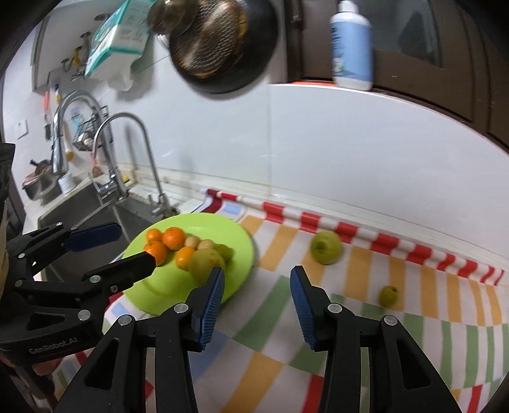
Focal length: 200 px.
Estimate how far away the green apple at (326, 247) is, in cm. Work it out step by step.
Actual span ~ 5.0 cm
Endpoints: (326, 230), (326, 265)
Apparent span = 265 - 230 = 35 px
Depth = focal length * actual span / apparent span = 200 * 5.0 / 35 = 28.6 cm
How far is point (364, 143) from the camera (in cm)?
23.7
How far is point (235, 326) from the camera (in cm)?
20.8
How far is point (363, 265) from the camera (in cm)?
27.1
